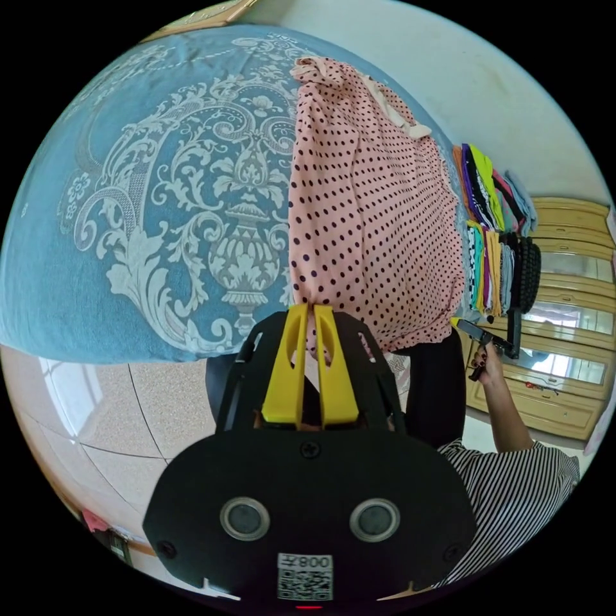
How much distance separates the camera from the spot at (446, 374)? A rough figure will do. ~19 in
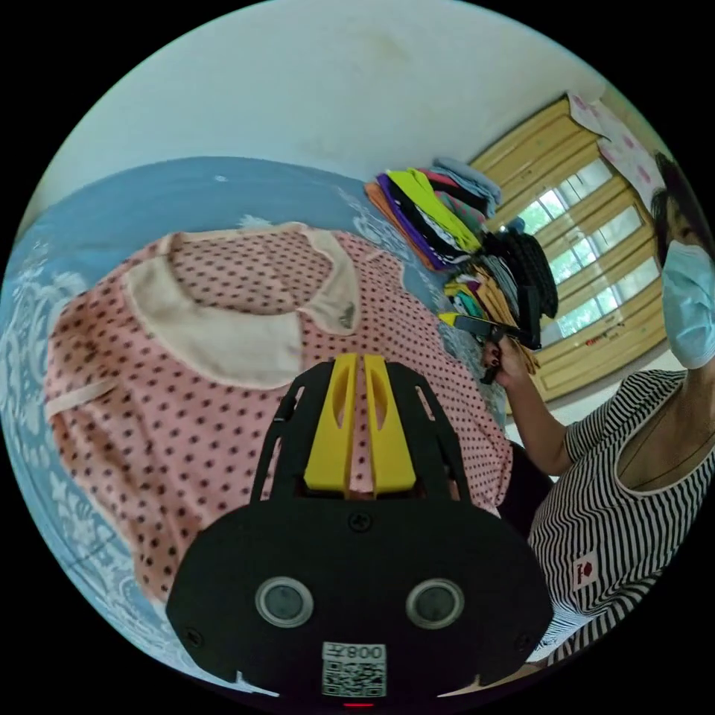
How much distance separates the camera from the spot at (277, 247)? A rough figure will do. ~14 in
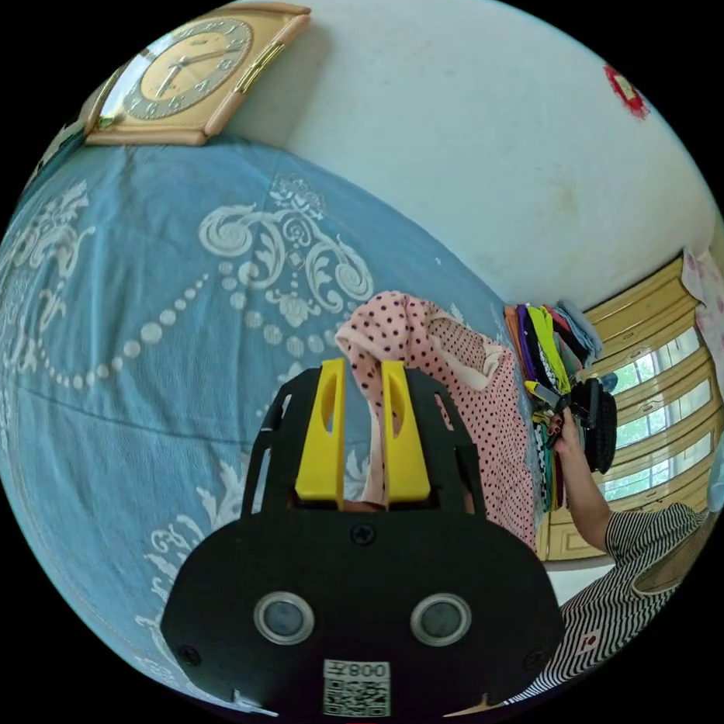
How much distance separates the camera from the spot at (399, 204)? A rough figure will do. ~25 in
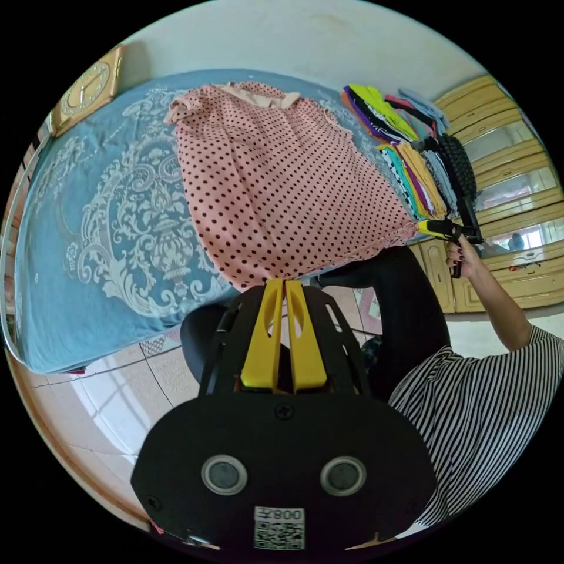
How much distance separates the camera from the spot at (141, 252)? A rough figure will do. ~10 in
